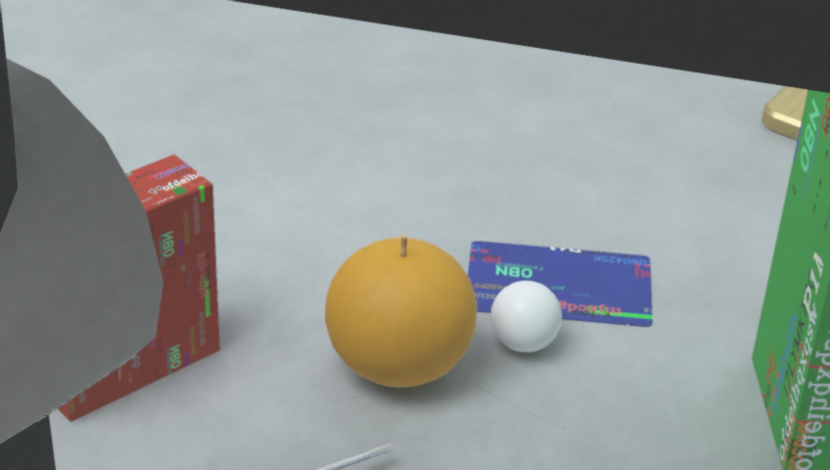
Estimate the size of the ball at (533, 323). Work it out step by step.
Physical size ≈ 3.0 cm
Edges: (501, 291), (551, 341)
Apparent size = √((551 - 501)² + (341 - 291)²) = 71 px
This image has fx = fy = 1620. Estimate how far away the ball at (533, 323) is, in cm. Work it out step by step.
Distance = focal length · physical size / apparent size = 1620 · 3.0 / 71 = 68.5 cm
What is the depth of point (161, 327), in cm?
67.7
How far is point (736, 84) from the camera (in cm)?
91.4
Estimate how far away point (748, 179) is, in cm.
83.6
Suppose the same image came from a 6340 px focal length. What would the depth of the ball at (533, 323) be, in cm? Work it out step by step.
Distance = focal length · physical size / apparent size = 6340 · 3.0 / 71 = 267.9 cm
